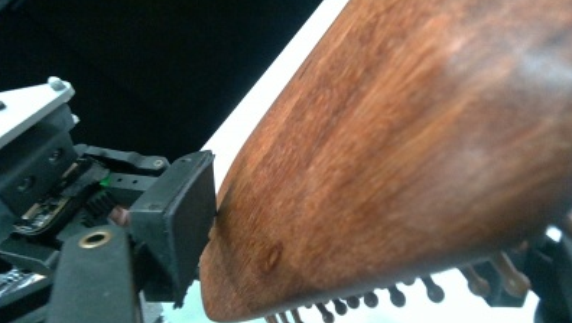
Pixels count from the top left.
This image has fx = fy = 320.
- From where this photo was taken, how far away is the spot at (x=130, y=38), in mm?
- about 1010 mm
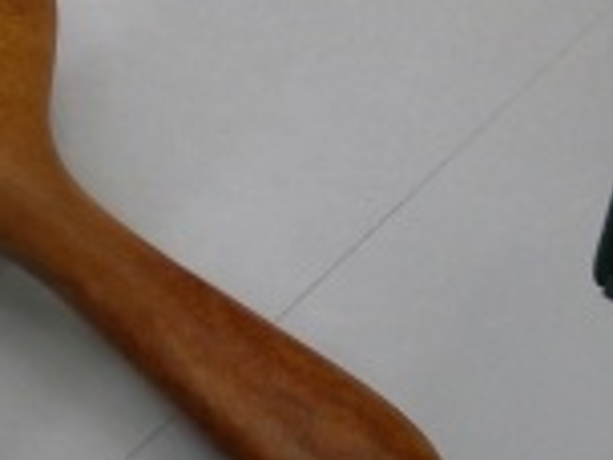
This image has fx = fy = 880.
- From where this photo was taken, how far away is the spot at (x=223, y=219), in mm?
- about 189 mm
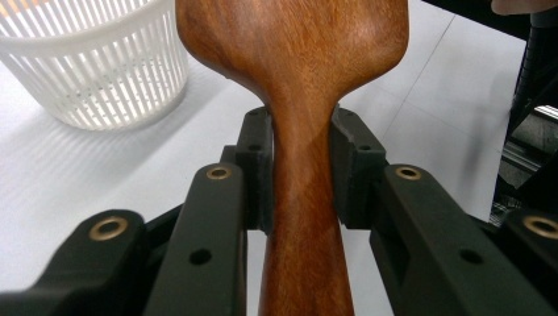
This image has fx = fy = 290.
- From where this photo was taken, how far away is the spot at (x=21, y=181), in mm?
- about 206 mm
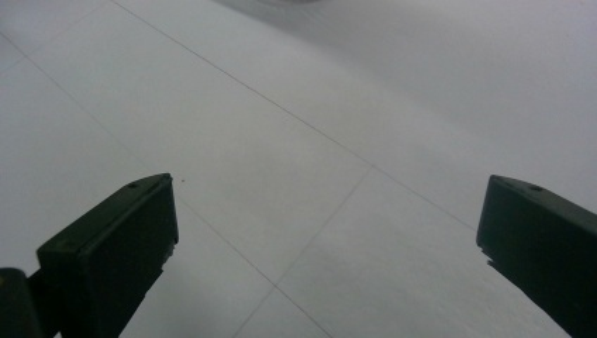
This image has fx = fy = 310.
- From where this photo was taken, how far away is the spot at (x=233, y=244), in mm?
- about 179 mm
